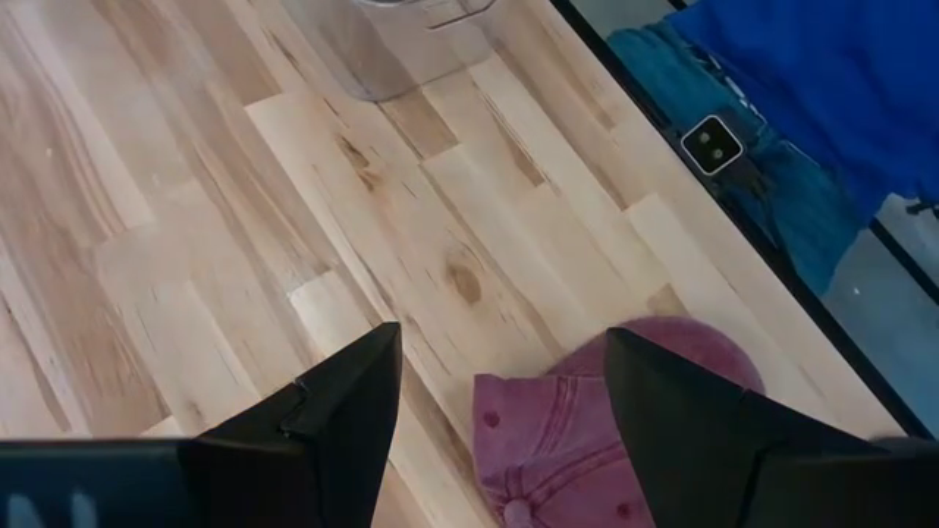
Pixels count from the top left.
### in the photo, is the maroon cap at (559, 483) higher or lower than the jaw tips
lower

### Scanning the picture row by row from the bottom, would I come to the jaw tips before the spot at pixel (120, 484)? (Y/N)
N

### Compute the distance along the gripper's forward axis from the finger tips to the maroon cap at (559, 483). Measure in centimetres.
14.6

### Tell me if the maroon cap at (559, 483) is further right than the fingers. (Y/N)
Y

